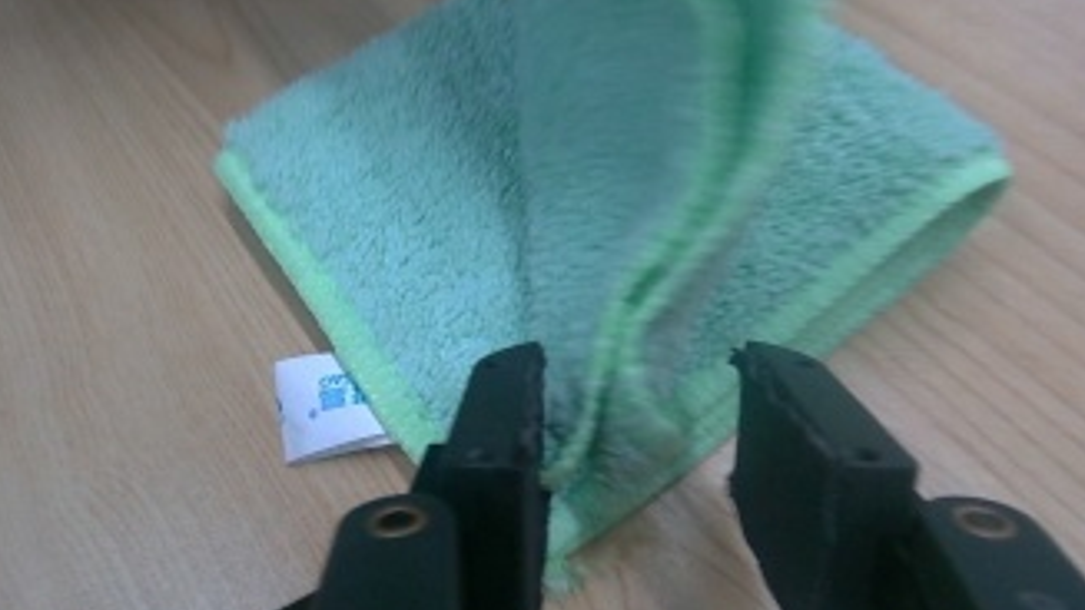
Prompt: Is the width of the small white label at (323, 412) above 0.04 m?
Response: no

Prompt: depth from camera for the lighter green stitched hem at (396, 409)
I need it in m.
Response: 0.137 m

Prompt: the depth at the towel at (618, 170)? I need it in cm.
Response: 12.0 cm

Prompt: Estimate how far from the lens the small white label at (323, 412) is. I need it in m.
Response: 0.142 m

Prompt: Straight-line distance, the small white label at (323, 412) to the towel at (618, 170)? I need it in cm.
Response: 7.4 cm

